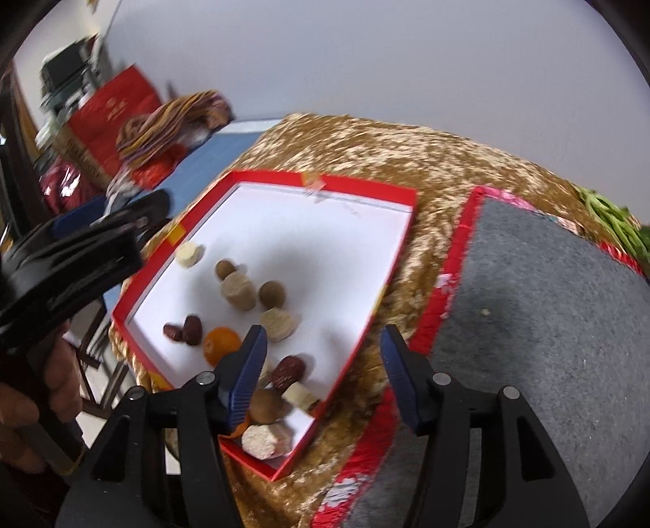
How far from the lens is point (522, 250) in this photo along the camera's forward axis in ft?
0.572

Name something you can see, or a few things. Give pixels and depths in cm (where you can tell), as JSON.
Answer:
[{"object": "grey felt mat", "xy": [540, 325]}, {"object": "orange", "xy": [221, 344], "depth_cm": 16.6}, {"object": "pale chunk", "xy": [278, 323], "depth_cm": 18.3}, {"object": "red-rimmed white tray", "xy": [365, 191], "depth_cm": 25.2}, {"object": "pale cylinder", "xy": [239, 290], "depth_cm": 19.0}]

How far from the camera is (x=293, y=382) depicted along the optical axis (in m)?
0.153

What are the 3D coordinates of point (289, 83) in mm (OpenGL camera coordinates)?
(-65, 368, -396)

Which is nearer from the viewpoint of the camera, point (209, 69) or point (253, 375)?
point (253, 375)

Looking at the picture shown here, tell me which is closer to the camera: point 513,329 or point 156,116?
point 513,329

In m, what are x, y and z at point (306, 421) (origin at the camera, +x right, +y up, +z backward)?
(-0.010, -0.102, -0.144)

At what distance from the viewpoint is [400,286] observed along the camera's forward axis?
190 millimetres

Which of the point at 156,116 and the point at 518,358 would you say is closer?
the point at 518,358

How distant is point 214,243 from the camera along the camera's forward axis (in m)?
0.278

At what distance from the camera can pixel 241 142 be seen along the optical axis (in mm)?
457

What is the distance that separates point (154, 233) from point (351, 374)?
1.208 feet

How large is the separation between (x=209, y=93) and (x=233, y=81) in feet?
0.300

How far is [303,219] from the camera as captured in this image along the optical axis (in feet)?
0.873

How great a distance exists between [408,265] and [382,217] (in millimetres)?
67

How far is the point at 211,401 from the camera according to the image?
2.70 inches

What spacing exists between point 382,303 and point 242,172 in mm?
266

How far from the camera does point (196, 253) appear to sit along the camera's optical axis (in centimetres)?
26.4
